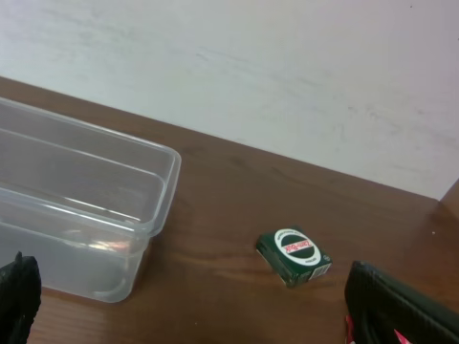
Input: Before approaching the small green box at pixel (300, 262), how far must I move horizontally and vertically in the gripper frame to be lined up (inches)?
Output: 4.6 to the right; 6.2 down
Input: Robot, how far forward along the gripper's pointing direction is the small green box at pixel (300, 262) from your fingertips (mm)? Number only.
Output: 193
